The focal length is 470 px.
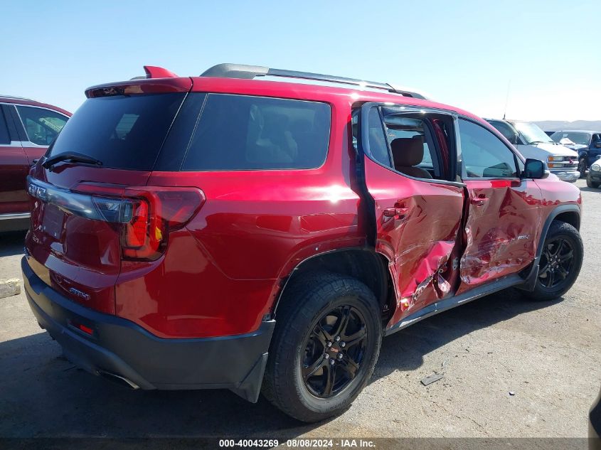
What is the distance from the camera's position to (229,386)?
230 cm

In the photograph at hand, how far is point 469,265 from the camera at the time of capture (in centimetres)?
366

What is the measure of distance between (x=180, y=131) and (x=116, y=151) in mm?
361

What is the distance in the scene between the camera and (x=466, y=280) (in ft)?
12.0

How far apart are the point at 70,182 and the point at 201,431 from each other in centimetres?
150

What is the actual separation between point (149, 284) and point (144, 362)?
37 cm

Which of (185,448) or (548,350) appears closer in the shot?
(185,448)

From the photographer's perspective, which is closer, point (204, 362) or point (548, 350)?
point (204, 362)

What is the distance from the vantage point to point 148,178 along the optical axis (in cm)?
209

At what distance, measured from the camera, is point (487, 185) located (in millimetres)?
3676

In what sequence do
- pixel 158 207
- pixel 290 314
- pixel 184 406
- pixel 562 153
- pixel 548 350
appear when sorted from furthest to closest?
pixel 562 153 → pixel 548 350 → pixel 184 406 → pixel 290 314 → pixel 158 207

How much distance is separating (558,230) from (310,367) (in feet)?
10.6

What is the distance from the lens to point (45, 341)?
11.7ft

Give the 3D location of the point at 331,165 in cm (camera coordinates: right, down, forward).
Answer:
(17, -33, 262)

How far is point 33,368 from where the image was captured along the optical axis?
317 cm

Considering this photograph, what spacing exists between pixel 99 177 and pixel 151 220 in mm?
415

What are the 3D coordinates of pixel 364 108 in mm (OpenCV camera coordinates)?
(390, -710, 2869)

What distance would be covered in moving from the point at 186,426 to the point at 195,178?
1.45m

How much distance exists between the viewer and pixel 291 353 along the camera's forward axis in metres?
2.40

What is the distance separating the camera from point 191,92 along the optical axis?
89.9 inches

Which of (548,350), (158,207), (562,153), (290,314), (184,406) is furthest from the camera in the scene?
(562,153)

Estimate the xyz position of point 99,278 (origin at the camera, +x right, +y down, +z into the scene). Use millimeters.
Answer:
(-915, 243, 2143)

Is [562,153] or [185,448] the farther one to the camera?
[562,153]
